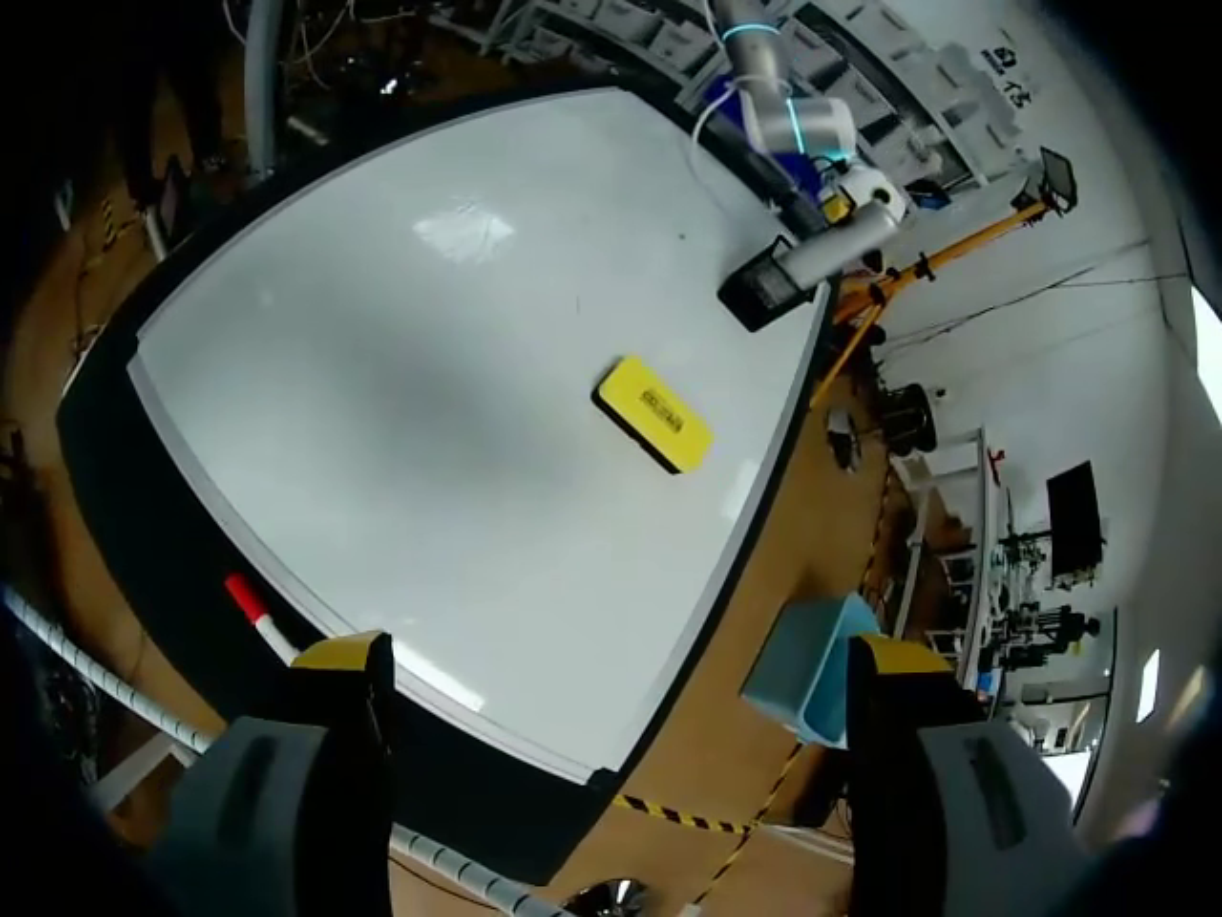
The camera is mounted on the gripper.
Q: What would a ruler say the yellow eraser @ (634, 396) is, lengthwise?
A) 7.1cm
B) 16.7cm
C) 25.5cm
D) 10.9cm
A: D) 10.9cm
